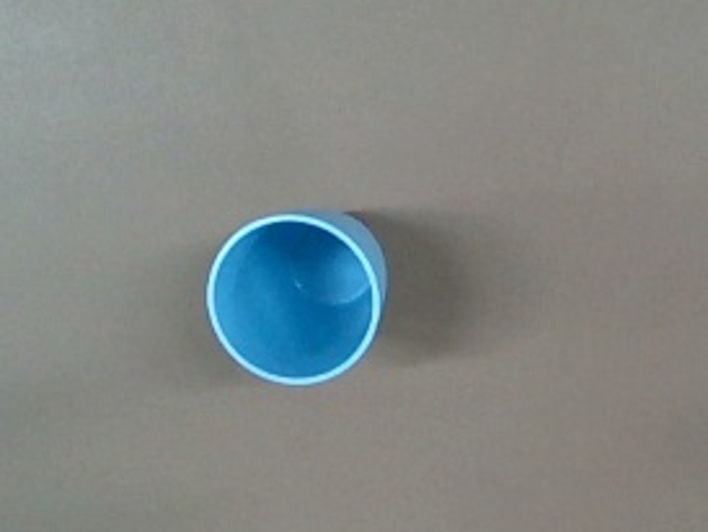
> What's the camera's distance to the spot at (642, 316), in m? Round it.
0.54 m, roughly.
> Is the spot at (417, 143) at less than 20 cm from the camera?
no
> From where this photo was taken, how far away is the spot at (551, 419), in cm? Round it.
Depth: 56 cm.
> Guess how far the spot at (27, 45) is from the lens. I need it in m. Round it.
Depth: 0.57 m.
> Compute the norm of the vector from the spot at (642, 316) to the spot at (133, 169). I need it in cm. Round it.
They're about 29 cm apart.
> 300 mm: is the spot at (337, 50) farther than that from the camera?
yes
